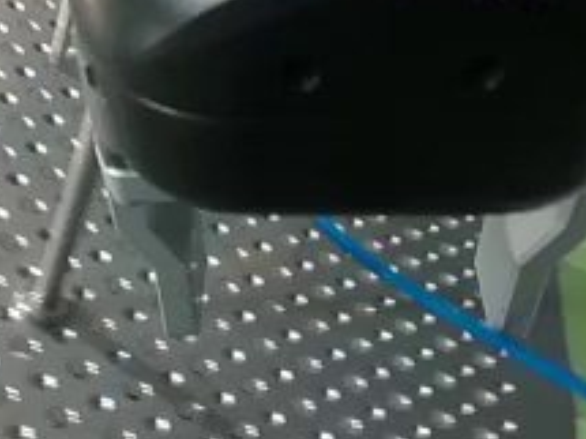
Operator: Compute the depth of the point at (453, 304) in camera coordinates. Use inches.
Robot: roughly 14.9 inches
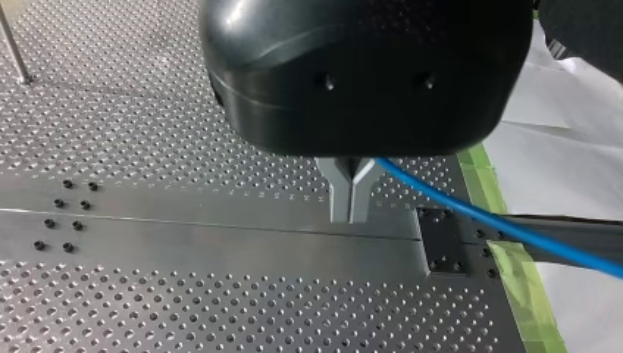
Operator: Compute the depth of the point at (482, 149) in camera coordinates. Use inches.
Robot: roughly 28.0 inches
